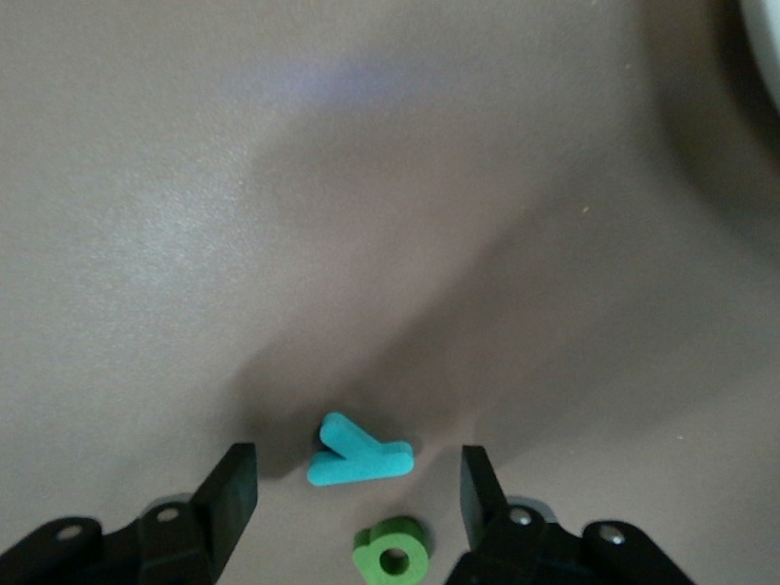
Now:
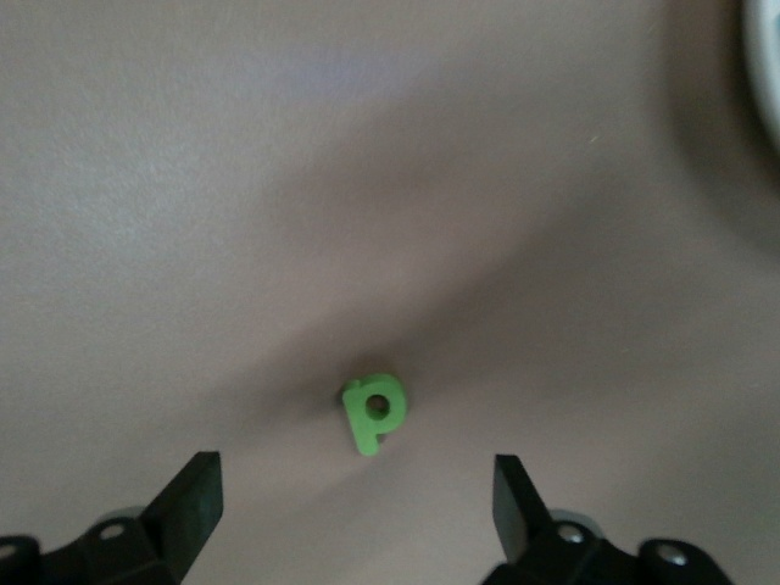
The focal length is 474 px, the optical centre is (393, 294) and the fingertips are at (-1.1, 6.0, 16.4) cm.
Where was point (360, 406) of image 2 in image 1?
[375, 561]
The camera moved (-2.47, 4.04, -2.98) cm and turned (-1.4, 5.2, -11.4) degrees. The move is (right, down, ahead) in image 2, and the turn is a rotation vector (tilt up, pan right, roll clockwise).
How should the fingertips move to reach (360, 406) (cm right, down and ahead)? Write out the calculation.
In image 1: (375, 561)
Lens distortion: small
With the camera's turn undone = (375, 561) rotated by (1.4, -5.2, 11.4) degrees = (281, 536)
Disparity in y = 536 − 406 = 130 px
Pixels from centre = 536 − 294 = 242 px
Depth = (focal length × move down − pixels from centre × move ahead) ÷ disparity = (474 × 4.04 − 242 × (-2.98)) ÷ 130 = (1914.96 − (-721.16)) ÷ 130 = 2636.12 ÷ 130 = 20.3 cm
Right of the camera = (x − centre x) × depth ÷ focal length = (360 − 393) × 20.3 ÷ 474 = -1.4 cm
Down from the camera = (y − centre y) × depth ÷ focal length = (406 − 294) × 20.3 ÷ 474 = 4.8 cm
From the fingertips = (right, down, depth) − fingertips = (-1.4, 4.8, 20.3) − (-1.1, 6.0, 16.4) = (-0.3, -1.2, 3.9) cm
Between the fingers? no
